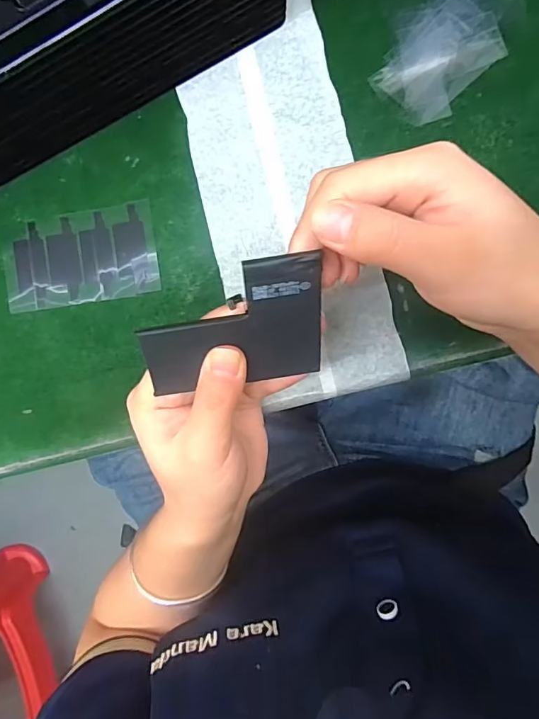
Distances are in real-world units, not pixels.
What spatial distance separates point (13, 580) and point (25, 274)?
100.9 cm

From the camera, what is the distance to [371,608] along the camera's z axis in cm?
27.3

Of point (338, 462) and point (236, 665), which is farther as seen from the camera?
point (338, 462)

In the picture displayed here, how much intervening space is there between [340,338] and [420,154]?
0.12 m

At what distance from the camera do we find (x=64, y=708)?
0.870 ft

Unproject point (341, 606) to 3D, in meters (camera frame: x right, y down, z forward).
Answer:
(0.040, 0.138, 0.275)

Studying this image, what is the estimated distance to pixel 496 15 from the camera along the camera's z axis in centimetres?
25.6

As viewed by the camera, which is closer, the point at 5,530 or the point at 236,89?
the point at 236,89

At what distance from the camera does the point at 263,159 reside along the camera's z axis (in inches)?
10.43

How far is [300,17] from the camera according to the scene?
25.8 centimetres

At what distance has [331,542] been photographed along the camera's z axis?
320 millimetres

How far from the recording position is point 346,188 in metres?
0.17

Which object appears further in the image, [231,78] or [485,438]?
[485,438]

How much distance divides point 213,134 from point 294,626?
11.07 inches

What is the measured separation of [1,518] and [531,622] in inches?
59.56

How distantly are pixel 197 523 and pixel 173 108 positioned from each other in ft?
0.77

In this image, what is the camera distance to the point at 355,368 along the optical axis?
0.900ft

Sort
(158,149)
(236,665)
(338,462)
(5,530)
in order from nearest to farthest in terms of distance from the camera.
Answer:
(236,665)
(158,149)
(338,462)
(5,530)

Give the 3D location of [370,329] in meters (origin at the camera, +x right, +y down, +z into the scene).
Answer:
(0.058, -0.019, 0.272)

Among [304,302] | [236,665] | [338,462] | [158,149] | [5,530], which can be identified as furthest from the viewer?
[5,530]

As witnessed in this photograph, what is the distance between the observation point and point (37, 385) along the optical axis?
10.88 inches

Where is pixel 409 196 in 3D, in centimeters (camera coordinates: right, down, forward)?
(5.1, -6.0, 17.0)

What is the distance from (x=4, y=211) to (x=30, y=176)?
0.089ft
